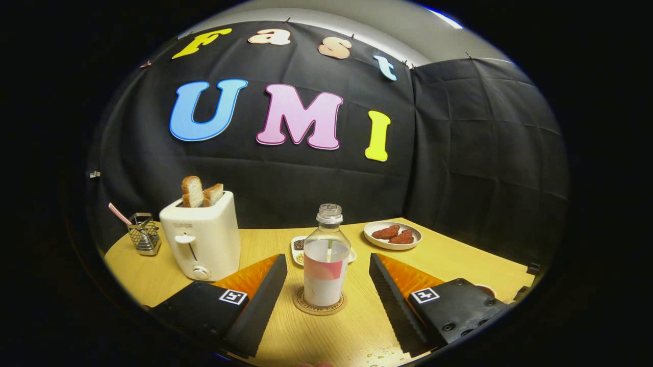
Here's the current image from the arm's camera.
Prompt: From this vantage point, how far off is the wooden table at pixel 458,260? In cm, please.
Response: about 34.2cm

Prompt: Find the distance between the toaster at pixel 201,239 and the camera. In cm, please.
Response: about 18.0cm

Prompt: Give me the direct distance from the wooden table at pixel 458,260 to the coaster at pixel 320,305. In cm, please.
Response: about 42.3cm

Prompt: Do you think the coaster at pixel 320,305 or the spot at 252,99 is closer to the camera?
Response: the coaster at pixel 320,305

